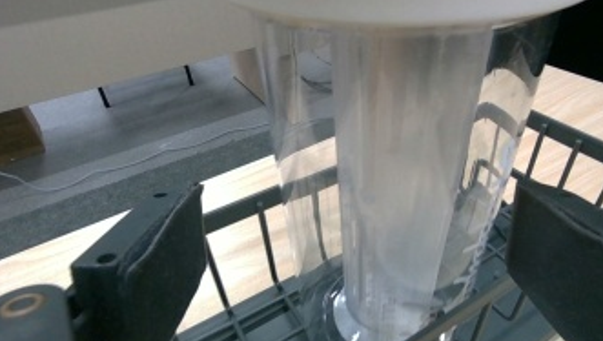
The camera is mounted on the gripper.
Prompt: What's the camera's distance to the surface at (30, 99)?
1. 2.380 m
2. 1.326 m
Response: 2

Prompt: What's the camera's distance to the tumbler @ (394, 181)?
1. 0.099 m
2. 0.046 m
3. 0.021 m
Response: 1

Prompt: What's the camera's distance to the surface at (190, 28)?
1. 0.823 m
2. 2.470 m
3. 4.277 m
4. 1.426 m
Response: 4

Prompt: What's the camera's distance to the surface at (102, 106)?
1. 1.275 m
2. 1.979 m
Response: 2

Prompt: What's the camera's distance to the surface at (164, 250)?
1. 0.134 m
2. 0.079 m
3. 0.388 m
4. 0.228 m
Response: 2

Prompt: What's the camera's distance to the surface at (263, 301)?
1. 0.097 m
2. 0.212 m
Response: 2

